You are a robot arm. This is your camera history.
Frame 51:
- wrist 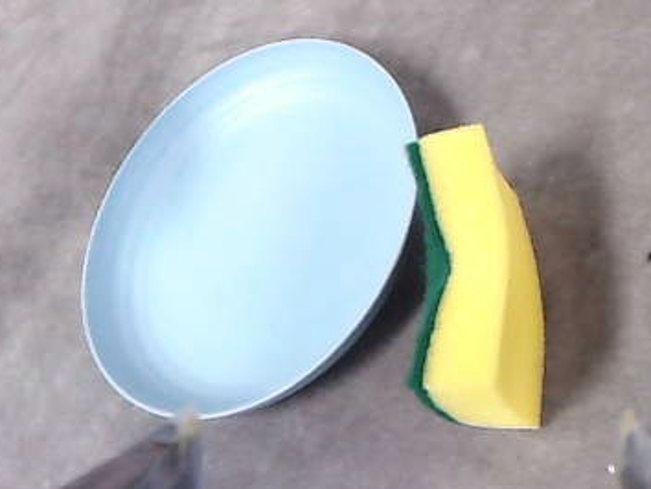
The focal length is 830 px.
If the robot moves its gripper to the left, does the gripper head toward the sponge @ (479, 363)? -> No
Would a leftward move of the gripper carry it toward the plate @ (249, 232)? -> Yes
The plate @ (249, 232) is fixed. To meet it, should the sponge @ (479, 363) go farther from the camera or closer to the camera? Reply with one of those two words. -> Farther
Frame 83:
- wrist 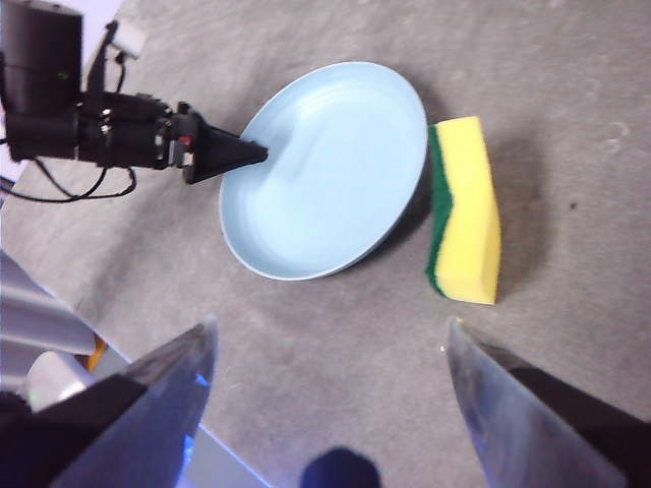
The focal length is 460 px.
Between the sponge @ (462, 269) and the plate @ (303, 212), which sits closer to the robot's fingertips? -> The sponge
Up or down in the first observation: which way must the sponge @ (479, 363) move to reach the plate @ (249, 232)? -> Up
